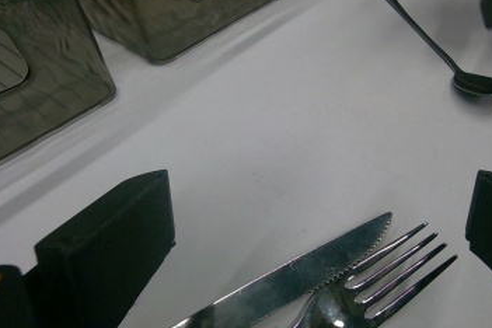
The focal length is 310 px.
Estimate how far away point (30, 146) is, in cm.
15.4
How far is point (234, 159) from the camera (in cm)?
16.2
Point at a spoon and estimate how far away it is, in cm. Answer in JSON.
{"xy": [475, 84], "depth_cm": 20.8}
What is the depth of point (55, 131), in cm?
16.1
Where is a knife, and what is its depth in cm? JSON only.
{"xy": [309, 271], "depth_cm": 12.7}
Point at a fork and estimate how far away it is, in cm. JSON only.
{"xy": [338, 309], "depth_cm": 12.0}
